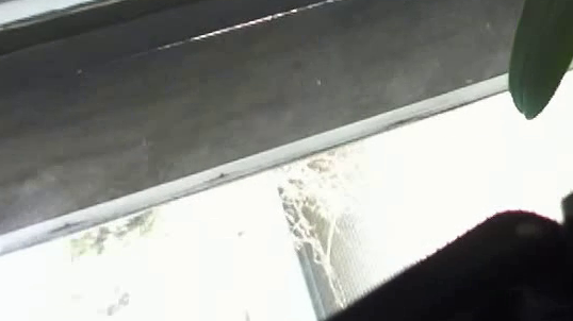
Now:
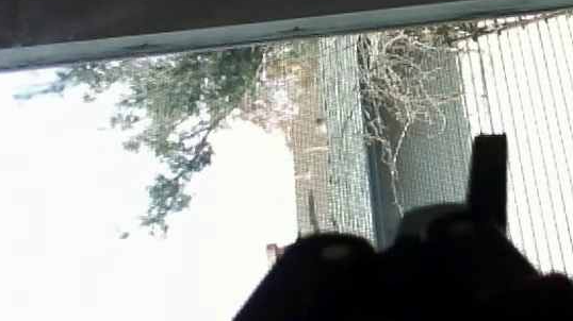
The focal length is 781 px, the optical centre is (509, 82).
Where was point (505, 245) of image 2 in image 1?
on the gripper
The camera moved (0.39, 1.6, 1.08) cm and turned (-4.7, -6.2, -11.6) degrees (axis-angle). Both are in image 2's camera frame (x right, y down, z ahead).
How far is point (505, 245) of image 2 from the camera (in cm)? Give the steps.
Same point in image 1: it moves with the camera, so can't triangulate
Estimated depth ≈ 11.7 cm
